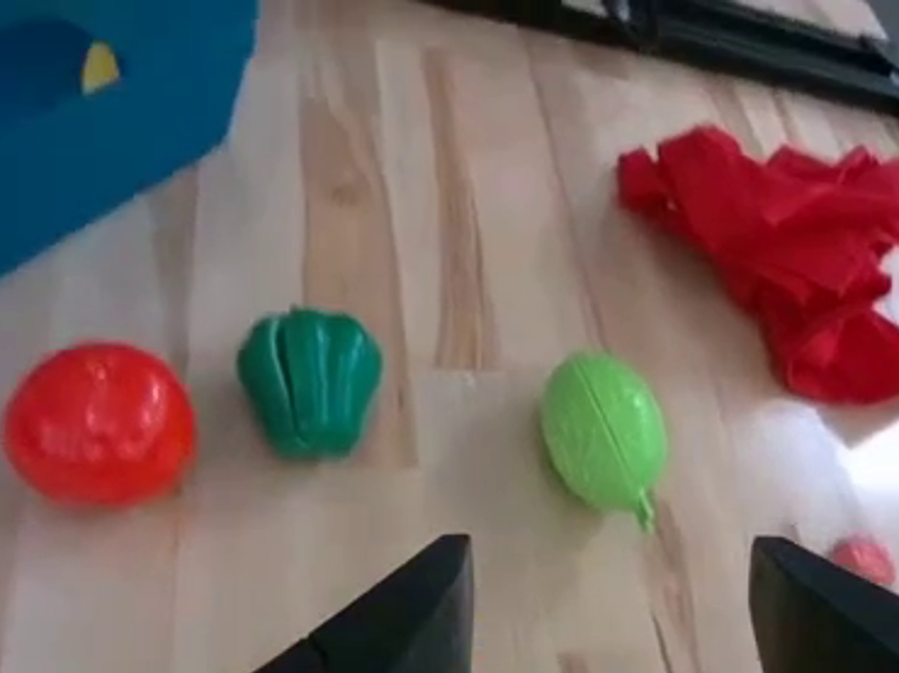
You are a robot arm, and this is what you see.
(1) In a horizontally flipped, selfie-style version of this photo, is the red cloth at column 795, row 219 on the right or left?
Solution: left
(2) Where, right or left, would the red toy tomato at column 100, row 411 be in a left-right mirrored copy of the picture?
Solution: right
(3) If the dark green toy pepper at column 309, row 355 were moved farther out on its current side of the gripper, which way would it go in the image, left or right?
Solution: left
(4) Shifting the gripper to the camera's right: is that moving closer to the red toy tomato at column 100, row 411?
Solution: no
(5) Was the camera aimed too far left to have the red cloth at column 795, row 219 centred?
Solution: yes
